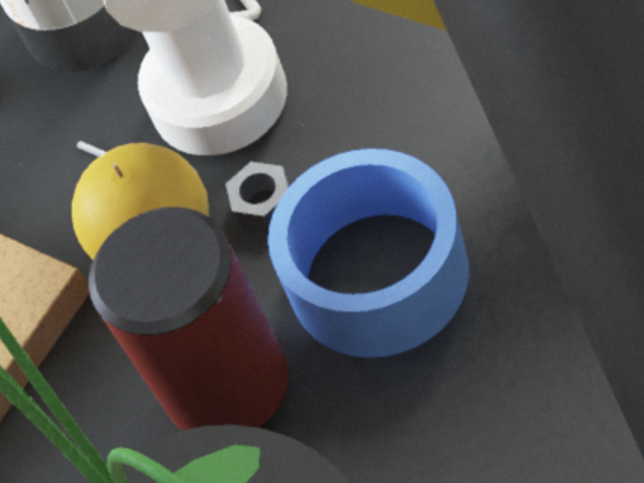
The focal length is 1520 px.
Input: I'd like to know the distance between the point at (106, 78) and the can located at (188, 319). In metres, please. Leave out the unit.
Output: 0.285
Input: Please estimate how far the point at (611, 33) lies from the point at (182, 71). In metres, please. Leave out the unit.
Output: 0.558
Input: the can located at (188, 319) further from lens than the point at (611, 33)
Answer yes or no.
Output: Yes.
Input: Tell me if the point at (106, 78) is nearer to the camera than 2 meters. Answer yes or no.
Output: Yes.
Input: how far away is the point at (405, 434) from the camera in this shot
In metres, please. Leave out the unit.
Output: 0.744
